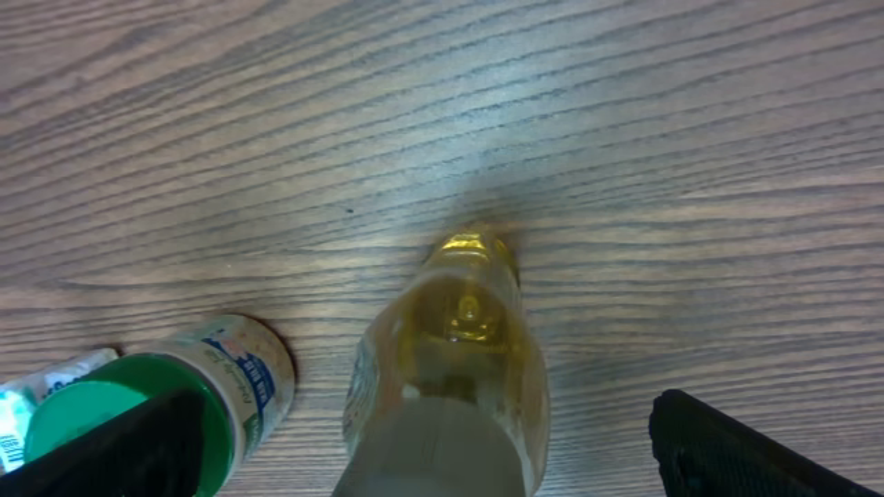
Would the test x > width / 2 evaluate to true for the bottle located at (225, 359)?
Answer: no
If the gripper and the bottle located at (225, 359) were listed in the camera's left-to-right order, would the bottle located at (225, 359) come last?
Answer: no
